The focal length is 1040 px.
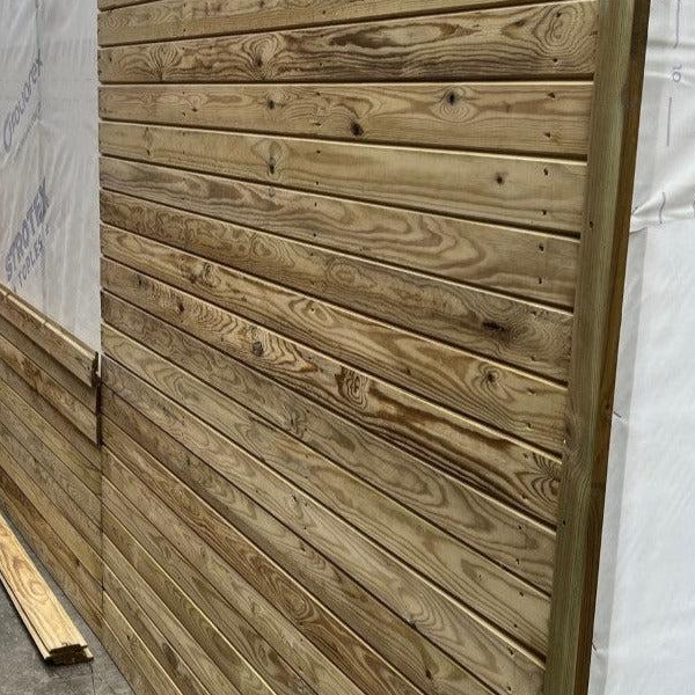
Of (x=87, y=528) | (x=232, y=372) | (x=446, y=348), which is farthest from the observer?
(x=87, y=528)

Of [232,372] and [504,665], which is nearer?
[504,665]

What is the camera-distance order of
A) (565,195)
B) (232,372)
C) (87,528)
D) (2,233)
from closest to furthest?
(565,195)
(232,372)
(87,528)
(2,233)

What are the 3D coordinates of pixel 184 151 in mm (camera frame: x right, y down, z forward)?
(-474, -573, 2991)

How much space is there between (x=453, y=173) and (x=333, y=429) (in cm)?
72

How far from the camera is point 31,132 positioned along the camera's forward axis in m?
4.40

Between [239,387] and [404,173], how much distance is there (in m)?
0.95

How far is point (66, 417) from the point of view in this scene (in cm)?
425

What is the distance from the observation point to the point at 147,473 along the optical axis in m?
3.46

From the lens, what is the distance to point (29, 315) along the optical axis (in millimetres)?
4508

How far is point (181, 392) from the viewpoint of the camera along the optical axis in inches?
123

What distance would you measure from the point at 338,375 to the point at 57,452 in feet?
8.12

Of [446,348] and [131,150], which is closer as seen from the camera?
[446,348]

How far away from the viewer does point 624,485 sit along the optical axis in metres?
1.73

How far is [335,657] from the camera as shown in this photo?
2.47 meters

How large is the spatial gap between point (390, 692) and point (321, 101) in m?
1.30

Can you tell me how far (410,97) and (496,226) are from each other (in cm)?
35

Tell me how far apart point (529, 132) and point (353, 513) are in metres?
0.99

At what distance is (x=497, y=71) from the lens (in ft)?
5.88

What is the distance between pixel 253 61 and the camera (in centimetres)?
258

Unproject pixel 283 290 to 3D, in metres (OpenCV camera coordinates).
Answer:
(-0.16, -0.14, 2.52)

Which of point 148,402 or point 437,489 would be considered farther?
point 148,402

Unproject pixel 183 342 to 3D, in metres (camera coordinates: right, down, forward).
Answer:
(-0.49, -0.02, 3.09)
